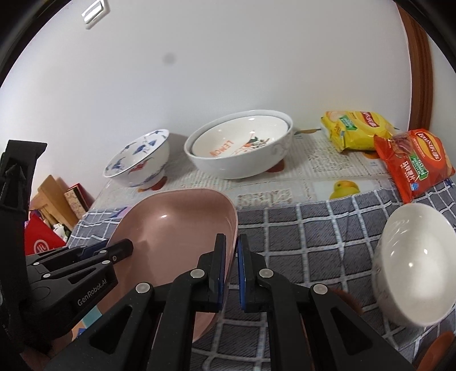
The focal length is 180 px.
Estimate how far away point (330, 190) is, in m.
0.218
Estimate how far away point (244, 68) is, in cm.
30.4
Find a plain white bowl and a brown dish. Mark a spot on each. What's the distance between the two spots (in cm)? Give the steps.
Plain white bowl: pixel (249, 163), depth ≈ 23.7 cm
Brown dish: pixel (171, 227), depth ≈ 18.3 cm
Difference across the image ≈ 12.0 cm
Depth difference = 23.7 - 18.3 = 5.4 cm
Straight-line distance = √(difference across the image² + depth difference²) = √(12.0² + 5.4²) = 13.2 cm
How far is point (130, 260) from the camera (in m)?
0.156
